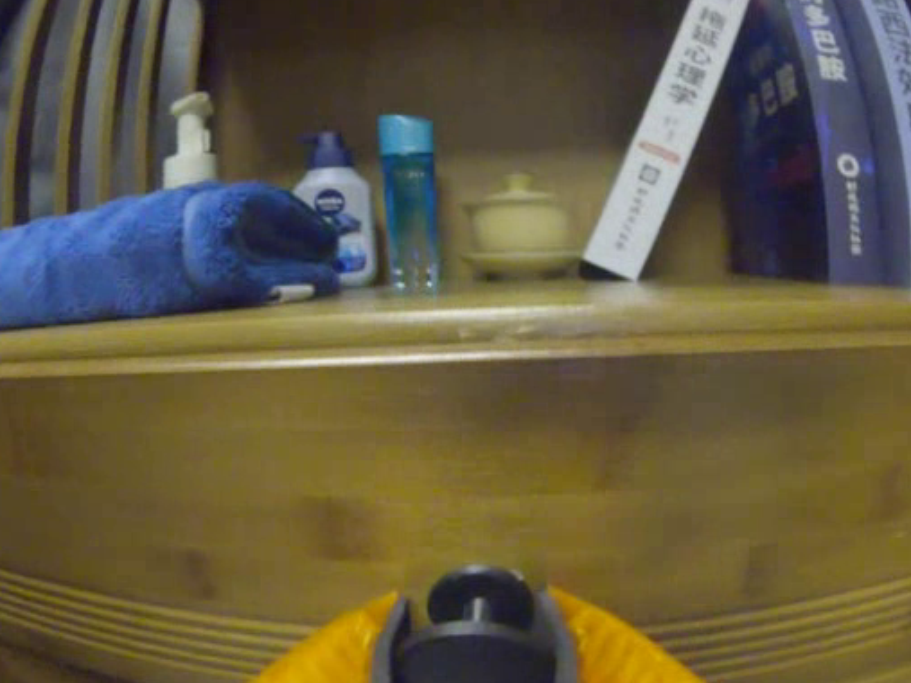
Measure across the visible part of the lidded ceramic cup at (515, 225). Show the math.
Actual size ~ 6.7 cm
Opposite edges: (469, 225), (570, 225)
Size in the image = 570 - 469 = 101 px
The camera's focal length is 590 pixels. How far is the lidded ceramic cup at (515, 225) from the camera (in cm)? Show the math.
Distance = focal length * actual size / size in the image = 590 * 6.7 / 101 = 39.1 cm
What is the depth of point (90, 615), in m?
0.154
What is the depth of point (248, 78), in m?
0.448
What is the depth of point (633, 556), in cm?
14.1
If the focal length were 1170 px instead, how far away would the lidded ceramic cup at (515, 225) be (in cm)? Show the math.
Distance = focal length * actual size / size in the image = 1170 * 6.7 / 101 = 77.6 cm
